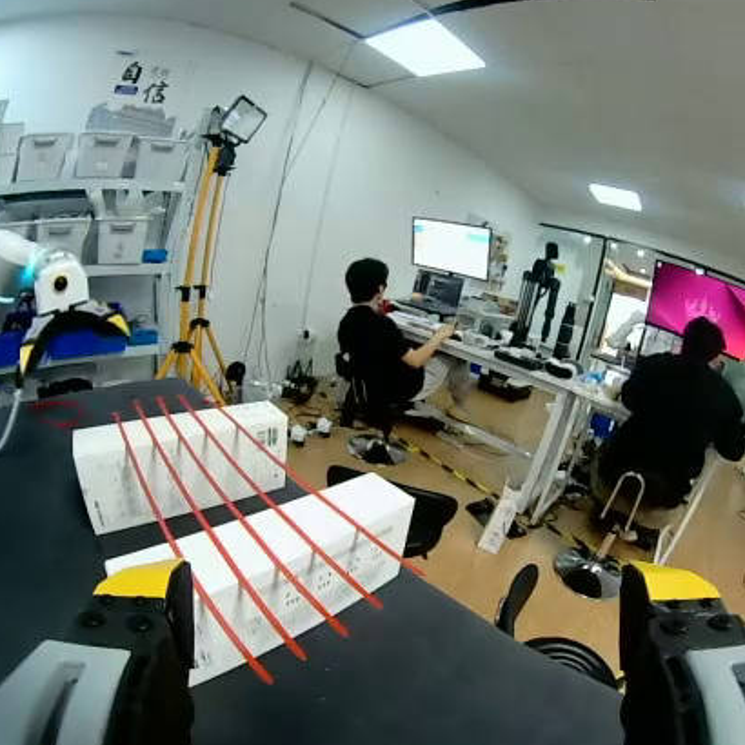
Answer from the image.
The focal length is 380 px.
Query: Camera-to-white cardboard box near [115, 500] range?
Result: Somewhere near 33.0 cm.
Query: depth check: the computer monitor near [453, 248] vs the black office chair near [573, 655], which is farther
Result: The computer monitor is the farther one.
